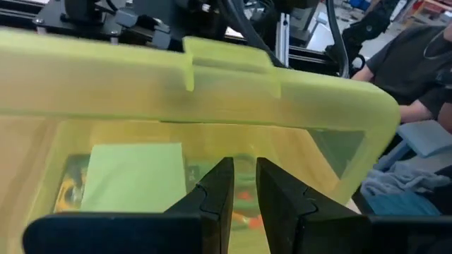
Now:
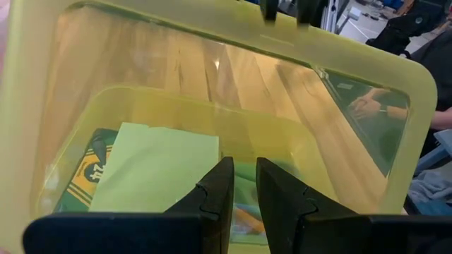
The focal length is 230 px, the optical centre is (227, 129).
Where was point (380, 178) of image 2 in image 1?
[333, 178]
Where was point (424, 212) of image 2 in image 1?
[395, 204]
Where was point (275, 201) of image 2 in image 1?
on the gripper
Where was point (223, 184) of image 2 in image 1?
on the gripper
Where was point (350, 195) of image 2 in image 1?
hidden
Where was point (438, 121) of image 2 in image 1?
[405, 115]
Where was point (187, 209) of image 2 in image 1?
on the gripper
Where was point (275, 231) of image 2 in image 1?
on the gripper
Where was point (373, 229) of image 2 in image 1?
on the gripper
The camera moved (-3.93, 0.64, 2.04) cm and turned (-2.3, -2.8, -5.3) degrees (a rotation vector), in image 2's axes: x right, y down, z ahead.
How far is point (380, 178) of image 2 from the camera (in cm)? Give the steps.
In image 1: (333, 178)
Lens distortion: small
With the camera's turn undone = (333, 178) rotated by (2.3, 2.8, 5.3) degrees = (341, 180)
Disparity in x = 341 - 380 = -39 px
Pixels from centre = 341 - 227 = 114 px
Depth = (focal length · move right - pixels from centre · move ahead) / disparity = (230 · (-3.93) - 114 · 2.04) / (-39) = (-903.9 - 232.56) / (-39) = -1136.46 / (-39) = 29.1 cm
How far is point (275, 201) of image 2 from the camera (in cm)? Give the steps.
In image 1: it moves with the camera, so can't triangulate
Estimated depth ≈ 7.7 cm
